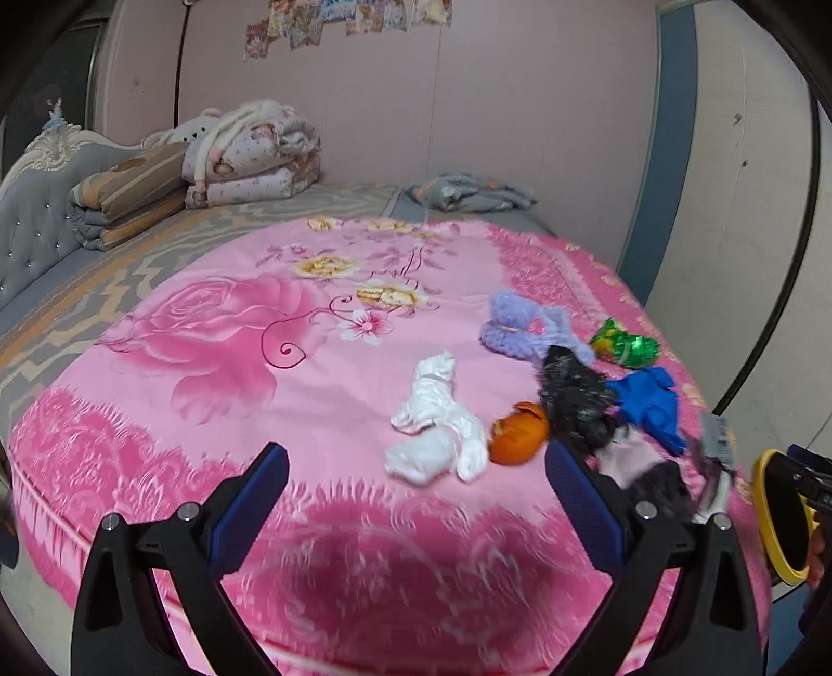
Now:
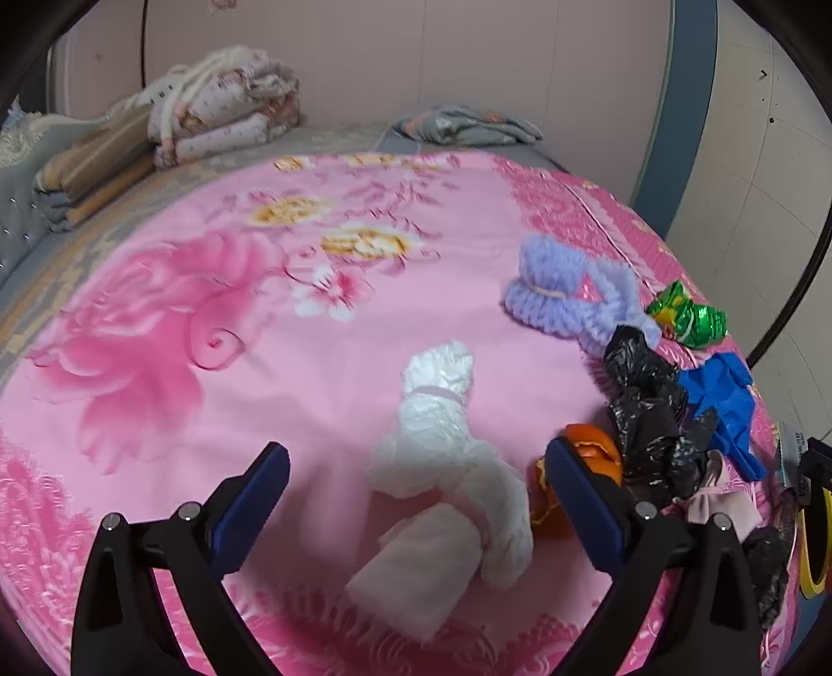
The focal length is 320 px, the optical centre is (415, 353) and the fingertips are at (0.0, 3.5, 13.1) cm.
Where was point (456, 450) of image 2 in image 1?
[443, 406]
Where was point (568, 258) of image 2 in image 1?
[521, 305]
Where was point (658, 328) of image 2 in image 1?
[592, 351]
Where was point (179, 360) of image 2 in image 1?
[256, 359]
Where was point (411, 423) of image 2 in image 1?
[418, 390]
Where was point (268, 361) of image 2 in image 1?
[323, 365]
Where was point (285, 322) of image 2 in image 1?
[334, 342]
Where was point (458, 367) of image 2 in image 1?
[446, 365]
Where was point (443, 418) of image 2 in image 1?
[437, 389]
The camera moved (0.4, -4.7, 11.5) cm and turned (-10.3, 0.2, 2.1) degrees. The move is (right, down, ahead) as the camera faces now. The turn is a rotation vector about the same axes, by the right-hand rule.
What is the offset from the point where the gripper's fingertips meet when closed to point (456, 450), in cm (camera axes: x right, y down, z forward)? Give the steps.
Match in image 1: (443, 406)
Lens distortion: small
Corrected for the turn = (443, 406) rotated by (10.3, -0.2, -2.1) degrees = (442, 347)
Disparity in y = 347 - 450 = -103 px
Pixels from centre = 347 - 353 = -6 px
Depth = (focal length * move down - pixels from centre * move ahead) / disparity = (320 * (-4.7) - (-6) * 11.5) / (-103) = (-1504 - (-69)) / (-103) = -1435 / (-103) = 13.9 cm
Right of the camera = (x - centre x) * depth / focal length = (456 - 415) * 13.9 / 320 = 1.8 cm
Down from the camera = (y - centre y) * depth / focal length = (450 - 353) * 13.9 / 320 = 4.2 cm
Offset = (right, down, depth) - fingertips = (1.8, 4.2, 13.9) - (0.0, 3.5, 13.1) = (1.8, 0.7, 0.8) cm
Would the fingertips close on that exact spot? maybe
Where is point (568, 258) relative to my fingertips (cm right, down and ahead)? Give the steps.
Match in image 1: (521, 305)
Lens distortion: too large to triangulate
Estimated depth ~ 19.3 cm
Right of the camera ~ 10.3 cm
Down from the camera ~ -6.5 cm
Offset = (right, down, depth) - fingertips = (10.3, -6.5, 19.3) - (0.0, 3.5, 13.1) = (10.3, -10.0, 6.2) cm
Would the fingertips close on that exact spot? no
